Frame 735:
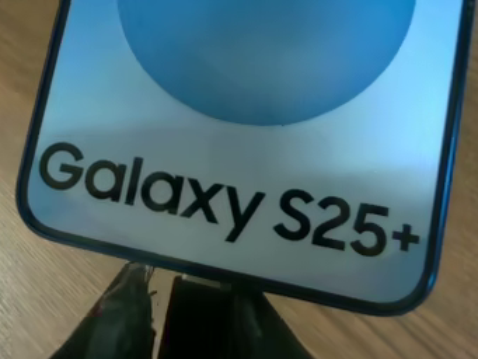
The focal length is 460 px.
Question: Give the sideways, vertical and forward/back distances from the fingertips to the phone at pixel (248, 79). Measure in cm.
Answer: 1.1 centimetres right, 4.4 centimetres up and 0.5 centimetres forward from the fingertips.

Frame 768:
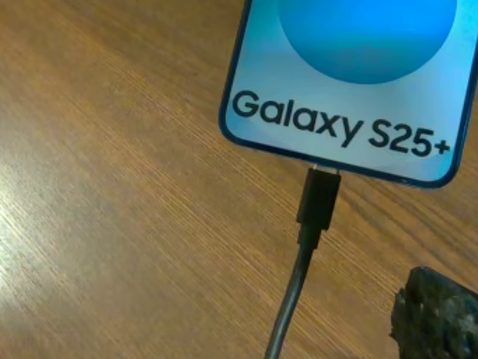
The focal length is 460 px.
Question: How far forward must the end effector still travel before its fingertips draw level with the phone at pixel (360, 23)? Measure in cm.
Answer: 7.2 centimetres forward.

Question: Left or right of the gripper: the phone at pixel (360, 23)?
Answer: I'd say right.

